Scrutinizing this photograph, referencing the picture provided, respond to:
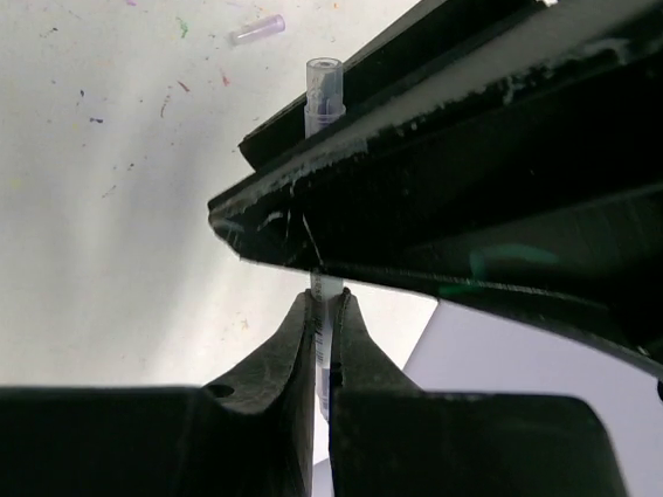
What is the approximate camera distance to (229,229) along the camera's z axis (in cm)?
8.9

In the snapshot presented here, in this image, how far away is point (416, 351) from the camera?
2.344 feet

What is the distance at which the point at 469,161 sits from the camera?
0.071 m

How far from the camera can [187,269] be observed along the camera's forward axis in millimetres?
343

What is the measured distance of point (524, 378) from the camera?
0.604m

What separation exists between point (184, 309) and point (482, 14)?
316mm

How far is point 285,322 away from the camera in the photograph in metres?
0.113

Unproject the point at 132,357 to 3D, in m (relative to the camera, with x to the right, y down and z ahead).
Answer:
(-0.151, 0.083, 0.353)

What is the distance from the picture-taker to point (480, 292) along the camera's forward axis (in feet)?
0.295

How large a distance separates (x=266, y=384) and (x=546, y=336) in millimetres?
590

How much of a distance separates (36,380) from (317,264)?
0.991ft

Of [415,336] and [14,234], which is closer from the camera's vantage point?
[14,234]

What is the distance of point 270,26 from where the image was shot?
28.5cm

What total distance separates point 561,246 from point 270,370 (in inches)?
2.26

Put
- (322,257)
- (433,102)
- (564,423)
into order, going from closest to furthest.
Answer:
1. (564,423)
2. (433,102)
3. (322,257)

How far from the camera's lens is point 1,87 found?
215 millimetres

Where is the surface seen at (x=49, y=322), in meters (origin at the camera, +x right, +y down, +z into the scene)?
(-0.178, 0.047, 0.293)

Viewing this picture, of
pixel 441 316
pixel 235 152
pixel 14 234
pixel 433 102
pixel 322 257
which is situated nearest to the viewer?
pixel 433 102

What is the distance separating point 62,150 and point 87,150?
1.2 cm

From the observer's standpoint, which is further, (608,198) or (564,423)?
(608,198)

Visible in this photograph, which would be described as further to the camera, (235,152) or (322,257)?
(235,152)

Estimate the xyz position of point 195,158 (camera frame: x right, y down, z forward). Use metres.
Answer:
(-0.088, -0.059, 0.300)

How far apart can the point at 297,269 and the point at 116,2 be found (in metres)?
0.206
